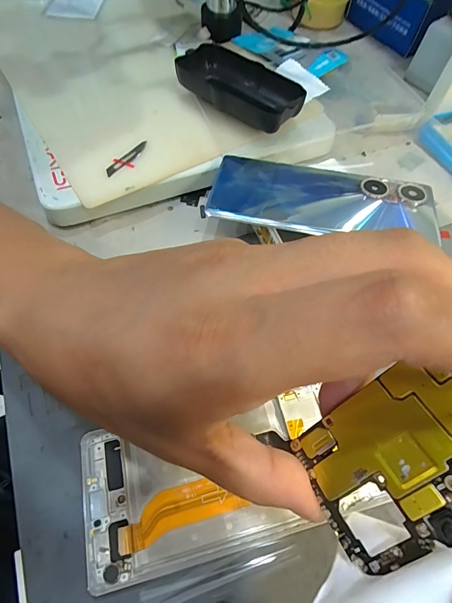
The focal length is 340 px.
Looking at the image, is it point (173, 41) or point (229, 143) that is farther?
point (173, 41)

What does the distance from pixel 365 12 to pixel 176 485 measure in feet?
1.798

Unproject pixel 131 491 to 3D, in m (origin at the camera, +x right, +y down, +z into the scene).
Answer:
(-0.049, 0.099, 0.178)

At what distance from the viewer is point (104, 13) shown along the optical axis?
0.380 metres

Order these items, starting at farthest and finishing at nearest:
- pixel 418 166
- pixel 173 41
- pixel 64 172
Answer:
pixel 173 41 > pixel 418 166 > pixel 64 172

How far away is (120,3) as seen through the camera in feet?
1.313

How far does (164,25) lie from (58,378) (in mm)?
438

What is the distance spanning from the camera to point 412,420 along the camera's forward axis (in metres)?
0.101

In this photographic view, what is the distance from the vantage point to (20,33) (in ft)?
1.309

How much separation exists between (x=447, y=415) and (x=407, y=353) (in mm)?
47

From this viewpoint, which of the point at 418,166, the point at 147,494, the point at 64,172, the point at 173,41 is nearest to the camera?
the point at 147,494

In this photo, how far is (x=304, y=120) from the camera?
0.302 m

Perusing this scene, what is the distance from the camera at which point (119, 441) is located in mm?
189

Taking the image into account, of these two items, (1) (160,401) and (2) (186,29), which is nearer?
(1) (160,401)

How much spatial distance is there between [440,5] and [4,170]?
0.473 m

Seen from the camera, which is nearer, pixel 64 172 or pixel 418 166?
pixel 64 172

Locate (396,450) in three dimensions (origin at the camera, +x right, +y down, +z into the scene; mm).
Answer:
(51, 44, 102)

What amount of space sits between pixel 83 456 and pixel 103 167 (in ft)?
0.670

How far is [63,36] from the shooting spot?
1.200 ft

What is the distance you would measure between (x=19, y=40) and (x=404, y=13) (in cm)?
44.2

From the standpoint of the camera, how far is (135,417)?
91 millimetres

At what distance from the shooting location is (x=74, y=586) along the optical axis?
0.161m

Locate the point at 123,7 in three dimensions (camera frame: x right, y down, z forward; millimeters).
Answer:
(-118, -338, 394)
